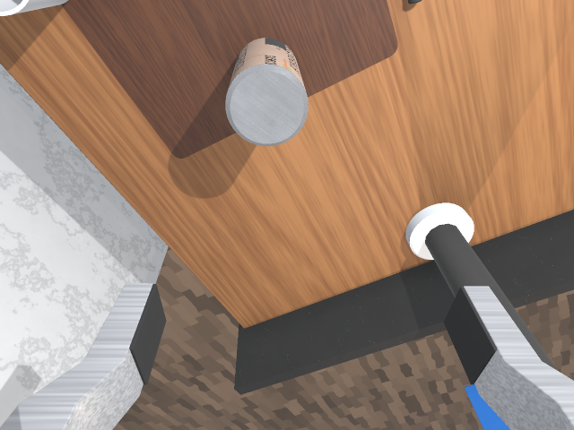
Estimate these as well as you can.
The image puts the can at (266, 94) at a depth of 0.275 metres.
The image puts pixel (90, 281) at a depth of 0.724 metres.
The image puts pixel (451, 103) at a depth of 0.412 metres.
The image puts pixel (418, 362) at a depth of 1.937 metres.
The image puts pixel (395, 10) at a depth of 0.354 metres.
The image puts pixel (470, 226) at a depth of 0.492 metres.
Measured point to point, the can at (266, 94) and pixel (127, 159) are 0.239 metres apart.
